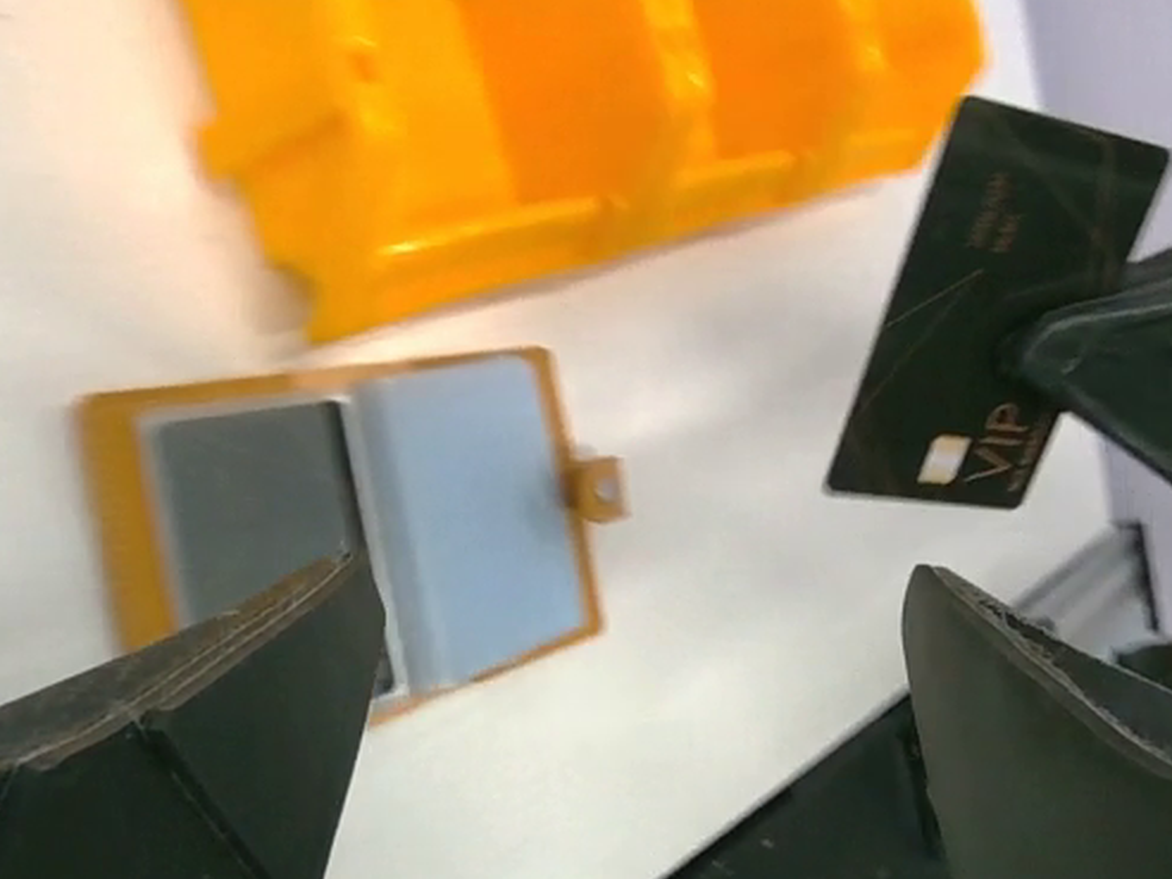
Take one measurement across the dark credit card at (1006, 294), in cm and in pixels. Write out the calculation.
Real span ≈ 8.2 cm
Endpoints: (934, 501), (1067, 121)
Apparent span = √((1067 − 934)² + (501 − 121)²) = 403 px
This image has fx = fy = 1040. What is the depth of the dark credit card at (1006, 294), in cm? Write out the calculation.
Depth = focal length × real span / apparent span = 1040 × 8.2 / 403 = 21.2 cm
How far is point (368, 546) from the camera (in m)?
0.296
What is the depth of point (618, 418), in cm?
38.9
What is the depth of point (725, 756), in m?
0.418
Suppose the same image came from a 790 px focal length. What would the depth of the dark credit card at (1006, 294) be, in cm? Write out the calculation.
Depth = focal length × real span / apparent span = 790 × 8.2 / 403 = 16.1 cm
